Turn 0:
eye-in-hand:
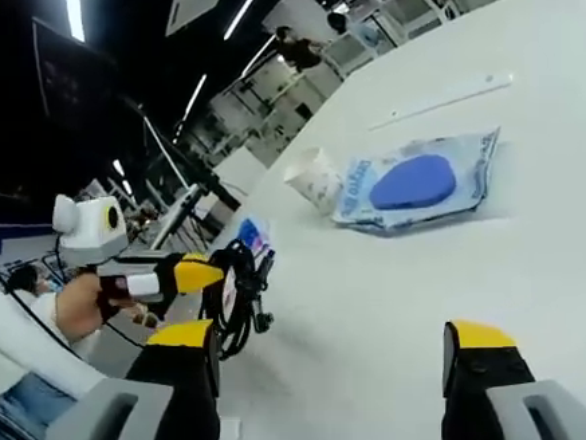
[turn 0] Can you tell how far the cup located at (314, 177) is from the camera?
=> About 0.372 metres.
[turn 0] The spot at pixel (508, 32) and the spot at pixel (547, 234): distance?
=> About 0.487 metres.
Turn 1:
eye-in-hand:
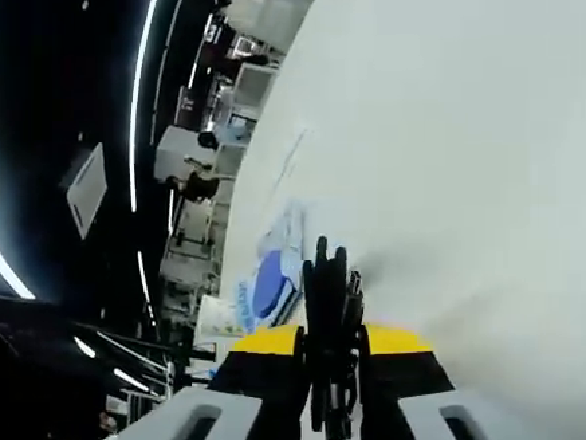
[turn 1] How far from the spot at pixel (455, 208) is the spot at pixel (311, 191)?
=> About 0.263 metres.
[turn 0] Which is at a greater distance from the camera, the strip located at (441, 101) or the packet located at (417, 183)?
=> The strip.
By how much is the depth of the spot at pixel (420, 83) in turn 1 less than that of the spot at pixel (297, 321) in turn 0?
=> 0.098 metres.
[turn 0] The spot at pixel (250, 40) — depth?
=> About 4.756 metres.
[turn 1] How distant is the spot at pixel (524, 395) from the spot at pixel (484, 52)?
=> About 0.214 metres.
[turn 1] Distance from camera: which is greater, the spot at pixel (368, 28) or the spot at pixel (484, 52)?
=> The spot at pixel (368, 28).
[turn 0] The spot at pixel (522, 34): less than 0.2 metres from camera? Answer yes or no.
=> No.
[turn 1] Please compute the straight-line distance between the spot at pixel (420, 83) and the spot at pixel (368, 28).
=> About 0.200 metres.
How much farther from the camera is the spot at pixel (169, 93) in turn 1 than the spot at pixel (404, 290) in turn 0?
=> 4.903 metres.
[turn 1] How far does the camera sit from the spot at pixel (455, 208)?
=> About 0.156 metres.
